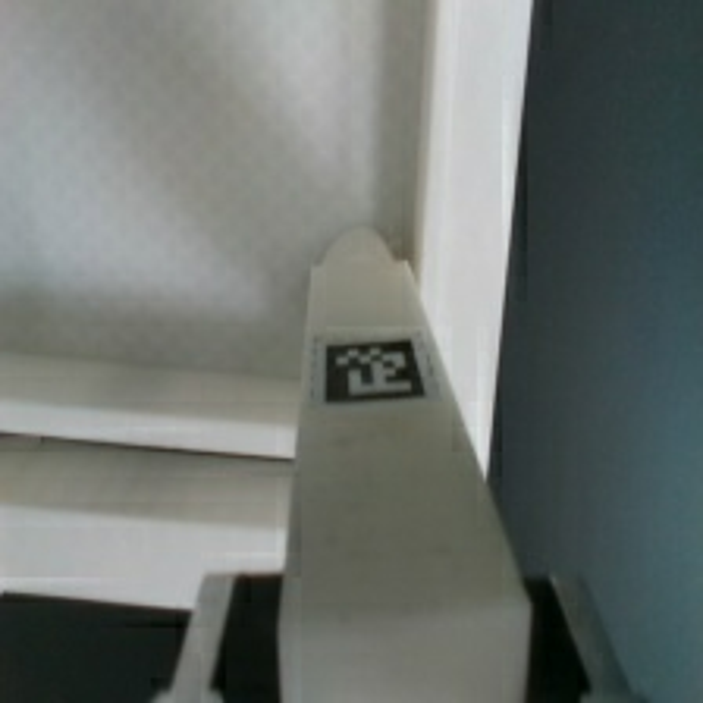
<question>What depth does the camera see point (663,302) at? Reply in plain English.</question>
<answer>7.6in or so.</answer>
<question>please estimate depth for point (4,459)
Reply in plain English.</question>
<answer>It's roughly 7.4in from the lens.</answer>
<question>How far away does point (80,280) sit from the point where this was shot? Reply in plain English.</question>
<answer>It's 7.3in away.</answer>
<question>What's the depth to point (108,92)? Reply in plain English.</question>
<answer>That's 6.9in.</answer>
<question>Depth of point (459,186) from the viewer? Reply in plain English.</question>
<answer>Approximately 6.1in.</answer>
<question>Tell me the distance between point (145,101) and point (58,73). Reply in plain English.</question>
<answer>1.2in or so.</answer>
